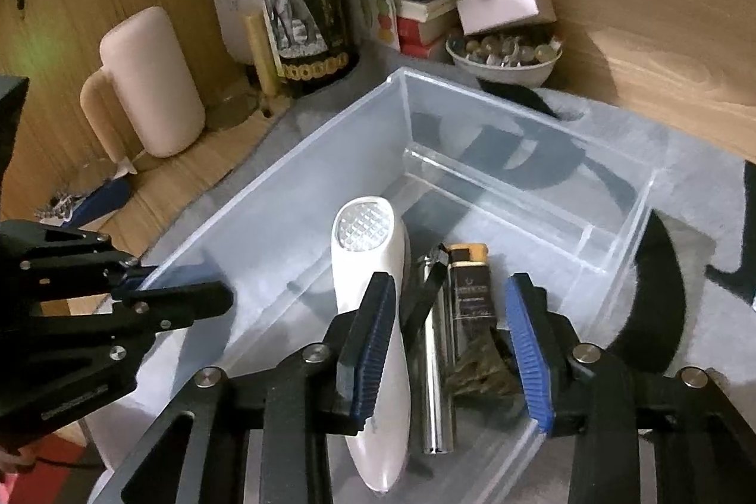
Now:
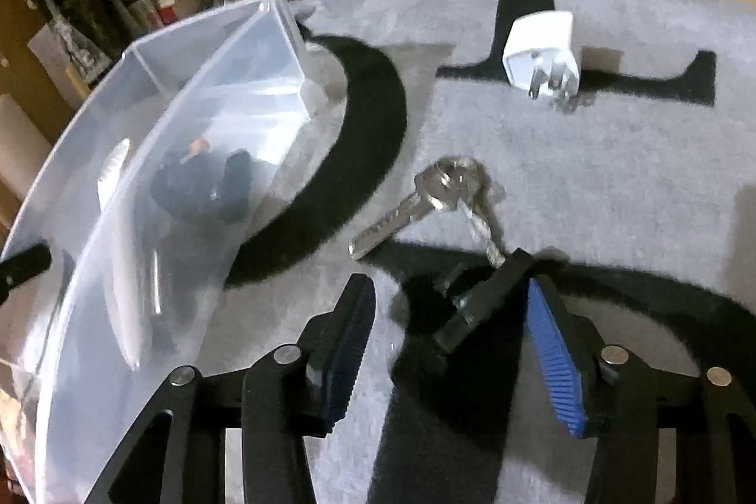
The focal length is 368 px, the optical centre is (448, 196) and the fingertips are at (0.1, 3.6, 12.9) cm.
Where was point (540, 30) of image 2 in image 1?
out of view
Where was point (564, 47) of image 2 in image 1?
out of view
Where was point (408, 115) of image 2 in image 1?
[687, 313]
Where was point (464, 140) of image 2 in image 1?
[720, 353]
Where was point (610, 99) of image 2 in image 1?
out of view
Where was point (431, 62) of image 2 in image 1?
[702, 256]
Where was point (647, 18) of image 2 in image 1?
out of view
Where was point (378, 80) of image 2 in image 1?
[663, 259]
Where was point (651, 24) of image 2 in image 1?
out of view
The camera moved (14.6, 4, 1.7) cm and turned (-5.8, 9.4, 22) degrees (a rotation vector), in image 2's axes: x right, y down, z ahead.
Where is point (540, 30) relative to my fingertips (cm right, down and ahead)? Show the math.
Same point in image 1: out of view, so can't triangulate
Estimated depth ≈ 16.4 cm
Right of the camera ≈ 4.5 cm
Down from the camera ≈ -8.1 cm
Offset = (right, down, depth) - fingertips = (4.5, -8.1, 16.4) - (0.1, 3.6, 12.9) = (4.4, -11.7, 3.5) cm
Between the fingers? no
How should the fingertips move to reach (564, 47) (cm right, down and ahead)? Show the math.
Same point in image 1: out of view, so can't triangulate
Estimated depth ≈ 15.4 cm
Right of the camera ≈ 5.4 cm
Down from the camera ≈ -6.9 cm
Offset = (right, down, depth) - fingertips = (5.4, -6.9, 15.4) - (0.1, 3.6, 12.9) = (5.3, -10.5, 2.5) cm
Between the fingers? no
